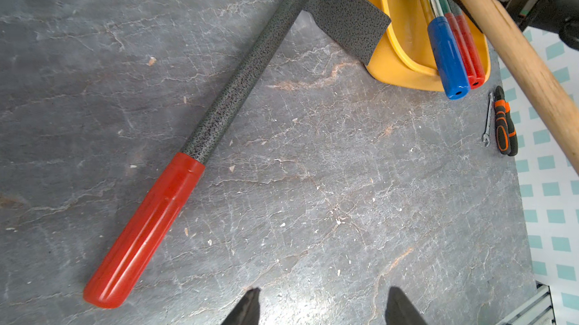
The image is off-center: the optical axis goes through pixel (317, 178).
hey, could you tell me where the red grip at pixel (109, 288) is compared to the gripper's fingertips? i'd like x, y, z in mm, with the camera's axes being x right, y down, z forward.

[-145, 21, 62]

Report the 3D vector pointing from the gripper's fingertips to the speckled dark shaft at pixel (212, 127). Axes: x right, y down, z forward. Units: mm.

[-95, -90, 107]

